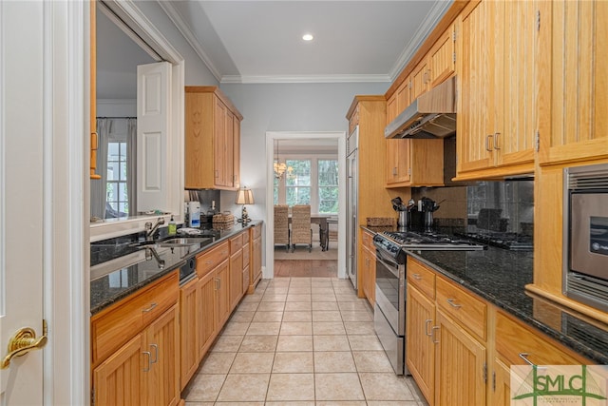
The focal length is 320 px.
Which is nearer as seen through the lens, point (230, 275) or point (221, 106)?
point (230, 275)

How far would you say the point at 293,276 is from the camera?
16.0ft

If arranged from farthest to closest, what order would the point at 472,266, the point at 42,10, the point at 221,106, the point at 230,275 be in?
1. the point at 221,106
2. the point at 230,275
3. the point at 472,266
4. the point at 42,10

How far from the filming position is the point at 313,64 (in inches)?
167

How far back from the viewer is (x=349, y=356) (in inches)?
95.8

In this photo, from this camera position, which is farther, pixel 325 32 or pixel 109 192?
pixel 109 192

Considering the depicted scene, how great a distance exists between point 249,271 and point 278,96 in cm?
260

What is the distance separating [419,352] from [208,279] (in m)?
1.48

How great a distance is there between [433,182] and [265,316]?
7.09 feet

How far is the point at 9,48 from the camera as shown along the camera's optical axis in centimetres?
71

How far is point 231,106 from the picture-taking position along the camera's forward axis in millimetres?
4078

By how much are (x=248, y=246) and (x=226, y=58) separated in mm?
2426

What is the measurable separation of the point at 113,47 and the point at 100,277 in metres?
3.26

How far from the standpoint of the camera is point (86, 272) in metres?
0.90

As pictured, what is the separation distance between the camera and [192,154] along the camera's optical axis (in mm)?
3406

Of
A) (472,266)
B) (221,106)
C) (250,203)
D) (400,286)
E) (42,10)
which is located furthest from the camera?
(250,203)

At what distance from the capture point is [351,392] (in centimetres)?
199

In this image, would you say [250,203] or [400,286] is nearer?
[400,286]

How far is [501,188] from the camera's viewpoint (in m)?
2.19

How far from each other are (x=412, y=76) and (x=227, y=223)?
2.50 metres

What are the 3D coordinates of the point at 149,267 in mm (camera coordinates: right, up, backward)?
(-748, -313, -1529)

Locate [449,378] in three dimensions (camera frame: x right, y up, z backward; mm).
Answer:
(680, -819, -1471)

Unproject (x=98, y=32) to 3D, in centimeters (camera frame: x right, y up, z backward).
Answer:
(-209, 173, -321)
